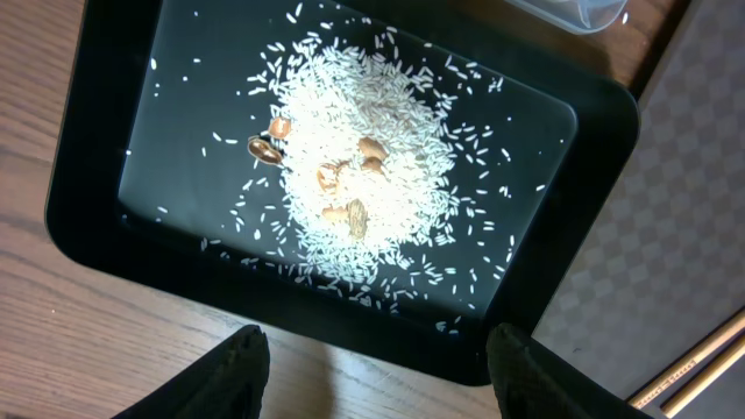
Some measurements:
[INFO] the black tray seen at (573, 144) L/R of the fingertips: right
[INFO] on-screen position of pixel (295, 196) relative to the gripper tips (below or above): above
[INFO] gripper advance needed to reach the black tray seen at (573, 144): 6in
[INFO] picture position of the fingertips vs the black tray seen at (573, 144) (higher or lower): lower
